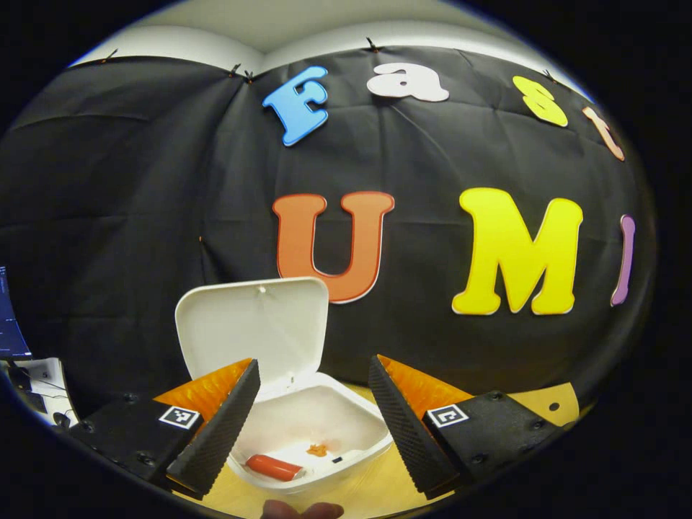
From the lens, the bin at (308, 426) is about 28.2 cm away.
The vector from the spot at (360, 287) to the bin at (308, 426) has a length of 34.4 cm.
Behind the spot at (408, 388), at a greater camera distance, sits the spot at (360, 287), by 41.5 cm.
Relative to the camera, the spot at (494, 313) is deeper than the spot at (171, 408) by 36.8 cm.
The estimated depth of the spot at (311, 343) from the camera is 28.6 cm.
The z-distance from the camera to the spot at (391, 324) is 49.7 cm.
The distance separating the spot at (437, 402) and the spot at (494, 313) is roughly 44.9 cm.
The estimated depth of the spot at (437, 402) from the camera is 8.0 cm.
